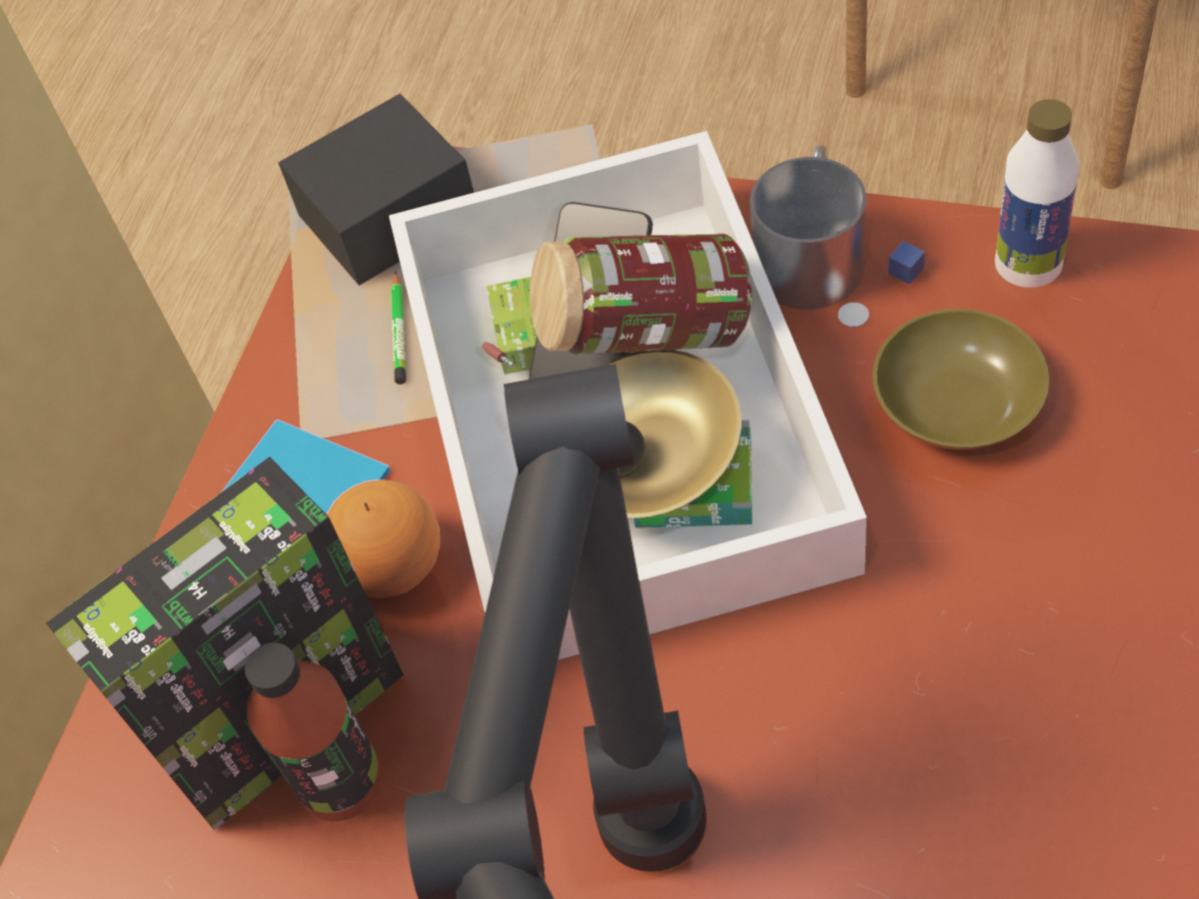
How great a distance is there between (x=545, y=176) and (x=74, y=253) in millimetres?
579

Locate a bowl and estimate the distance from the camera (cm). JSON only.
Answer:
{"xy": [960, 379], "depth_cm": 124.4}

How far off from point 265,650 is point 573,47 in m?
1.651

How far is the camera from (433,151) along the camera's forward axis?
1.356 metres

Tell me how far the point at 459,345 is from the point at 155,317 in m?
0.622

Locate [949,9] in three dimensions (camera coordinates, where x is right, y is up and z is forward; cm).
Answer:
(51.0, 64.1, 242.1)

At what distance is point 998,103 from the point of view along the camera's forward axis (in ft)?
7.558

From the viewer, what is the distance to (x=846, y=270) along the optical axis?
1278mm

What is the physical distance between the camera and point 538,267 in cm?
117.4

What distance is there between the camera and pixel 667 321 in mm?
1157

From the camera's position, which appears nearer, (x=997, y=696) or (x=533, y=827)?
(x=533, y=827)

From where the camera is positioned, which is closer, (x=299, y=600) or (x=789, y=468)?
(x=299, y=600)

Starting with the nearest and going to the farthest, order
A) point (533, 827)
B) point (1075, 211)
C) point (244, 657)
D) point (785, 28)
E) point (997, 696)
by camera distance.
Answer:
1. point (533, 827)
2. point (244, 657)
3. point (997, 696)
4. point (1075, 211)
5. point (785, 28)

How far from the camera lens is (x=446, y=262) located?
1351mm

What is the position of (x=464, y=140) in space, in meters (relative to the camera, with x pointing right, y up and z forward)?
(-0.194, 0.444, 2.385)

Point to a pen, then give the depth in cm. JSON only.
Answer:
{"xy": [398, 332], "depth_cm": 132.6}

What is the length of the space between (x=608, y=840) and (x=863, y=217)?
1.672 feet

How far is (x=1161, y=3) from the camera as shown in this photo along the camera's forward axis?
93.57 inches

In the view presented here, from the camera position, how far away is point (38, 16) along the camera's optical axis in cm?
265.5
